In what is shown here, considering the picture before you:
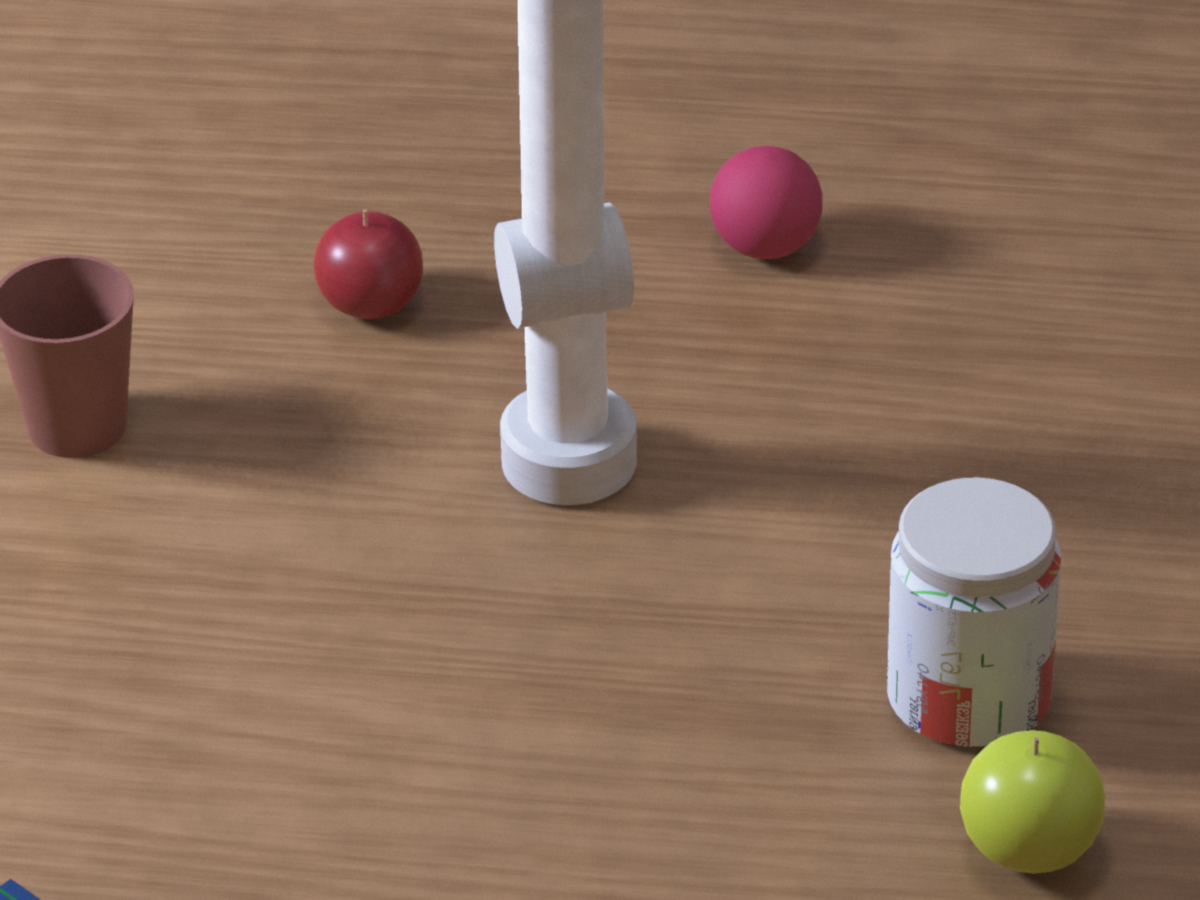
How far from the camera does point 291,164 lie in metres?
2.758

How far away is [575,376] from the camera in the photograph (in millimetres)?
2466

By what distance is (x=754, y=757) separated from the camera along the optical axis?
2353 mm

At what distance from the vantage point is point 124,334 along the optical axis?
2.507 meters

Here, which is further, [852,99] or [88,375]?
[852,99]

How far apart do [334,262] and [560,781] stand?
406mm

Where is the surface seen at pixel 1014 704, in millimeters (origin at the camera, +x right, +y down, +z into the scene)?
(213, 131, 2335)

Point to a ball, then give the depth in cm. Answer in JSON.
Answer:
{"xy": [766, 202], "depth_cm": 263.1}

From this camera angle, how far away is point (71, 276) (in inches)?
100.18

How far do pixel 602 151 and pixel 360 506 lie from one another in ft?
0.867

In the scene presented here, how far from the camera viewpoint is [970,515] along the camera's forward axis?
7.591 ft

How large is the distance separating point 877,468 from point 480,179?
0.357m

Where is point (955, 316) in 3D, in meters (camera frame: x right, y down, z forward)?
(0.206, -0.077, 2.632)

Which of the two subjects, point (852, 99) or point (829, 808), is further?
point (852, 99)

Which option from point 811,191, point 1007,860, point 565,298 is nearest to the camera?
point 1007,860

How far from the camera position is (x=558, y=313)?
2429 mm

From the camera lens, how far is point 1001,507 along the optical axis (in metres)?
2.318

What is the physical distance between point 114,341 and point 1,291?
0.241 ft
